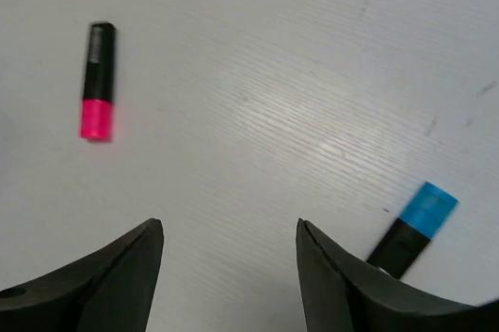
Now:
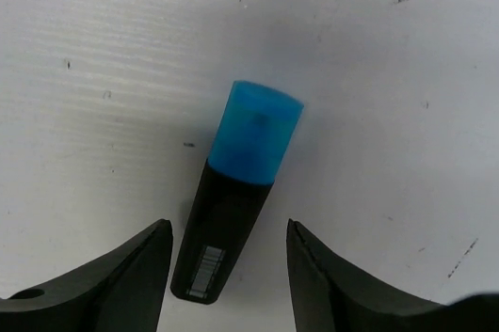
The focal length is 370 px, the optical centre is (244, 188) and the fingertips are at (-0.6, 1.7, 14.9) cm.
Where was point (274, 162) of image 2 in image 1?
[435, 226]
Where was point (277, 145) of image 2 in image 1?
[440, 216]
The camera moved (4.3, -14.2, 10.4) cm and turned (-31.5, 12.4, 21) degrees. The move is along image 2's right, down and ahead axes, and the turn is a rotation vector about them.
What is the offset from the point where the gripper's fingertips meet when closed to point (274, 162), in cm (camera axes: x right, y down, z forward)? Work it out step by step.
In image 1: (435, 226)
Lens distortion: small
With the camera's turn undone = (435, 226) rotated by (31.5, -12.4, -21) degrees = (324, -44)
Disparity in y = -44 - 162 = -206 px
Pixels from centre = -44 - 188 = -232 px
Depth = (focal length * move down - pixels from centre * move ahead) / disparity = (370 * (-14.2) - (-232) * 10.4) / (-206) = (-5254 - (-2412.8)) / (-206) = -2841.2 / (-206) = 13.8 cm
Right of the camera = (x - centre x) * depth / focal length = (274 - 244) * 13.8 / 370 = 1.1 cm
Down from the camera = (y - centre y) * depth / focal length = (162 - 188) * 13.8 / 370 = -1.0 cm
From the fingertips = (right, down, depth) - fingertips = (1.1, -1.0, 13.8) - (-0.6, 1.7, 14.9) = (1.7, -2.7, -1.1) cm
Would closing now pinch that exact spot? no
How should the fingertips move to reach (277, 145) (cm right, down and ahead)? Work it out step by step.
In image 1: (440, 216)
Lens distortion: small
With the camera's turn undone = (440, 216) rotated by (31.5, -12.4, -21) degrees = (327, -58)
Disparity in y = -58 - 145 = -203 px
Pixels from centre = -58 - 188 = -246 px
Depth = (focal length * move down - pixels from centre * move ahead) / disparity = (370 * (-14.2) - (-246) * 10.4) / (-203) = (-5254 - (-2558.4)) / (-203) = -2695.6 / (-203) = 13.3 cm
Right of the camera = (x - centre x) * depth / focal length = (277 - 244) * 13.3 / 370 = 1.2 cm
Down from the camera = (y - centre y) * depth / focal length = (145 - 188) * 13.3 / 370 = -1.5 cm
From the fingertips = (right, down, depth) - fingertips = (1.2, -1.5, 13.3) - (-0.6, 1.7, 14.9) = (1.8, -3.2, -1.6) cm
Would closing now pinch that exact spot? no
